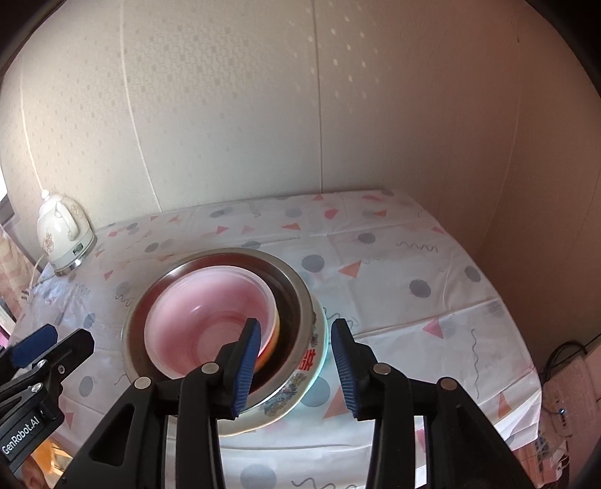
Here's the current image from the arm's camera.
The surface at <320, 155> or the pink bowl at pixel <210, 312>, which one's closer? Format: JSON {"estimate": "pink bowl at pixel <210, 312>"}
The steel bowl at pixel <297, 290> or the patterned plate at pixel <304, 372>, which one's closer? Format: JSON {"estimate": "patterned plate"}
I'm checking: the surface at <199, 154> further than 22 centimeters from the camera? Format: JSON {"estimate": true}
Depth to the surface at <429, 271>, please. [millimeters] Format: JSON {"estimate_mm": 285}
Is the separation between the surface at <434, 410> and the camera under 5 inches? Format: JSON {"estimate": true}
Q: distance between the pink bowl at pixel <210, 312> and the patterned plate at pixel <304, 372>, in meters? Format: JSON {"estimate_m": 0.108}
